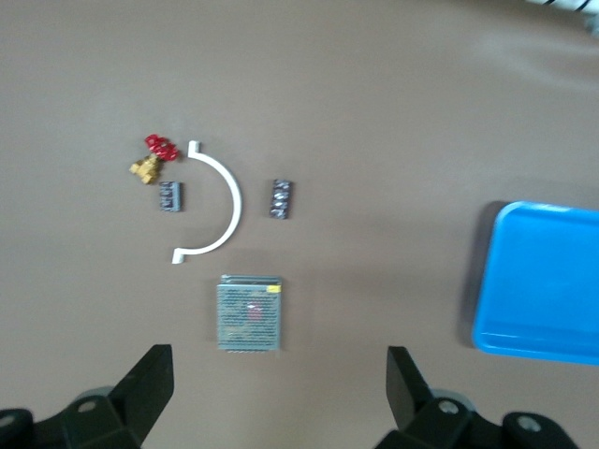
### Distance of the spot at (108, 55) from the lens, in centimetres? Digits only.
56.1

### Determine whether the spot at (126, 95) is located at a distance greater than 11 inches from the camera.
Yes.

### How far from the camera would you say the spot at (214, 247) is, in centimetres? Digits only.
58.7

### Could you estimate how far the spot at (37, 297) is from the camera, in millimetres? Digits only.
608

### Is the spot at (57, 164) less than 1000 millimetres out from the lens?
Yes.

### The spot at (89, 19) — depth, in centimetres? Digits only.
55.3

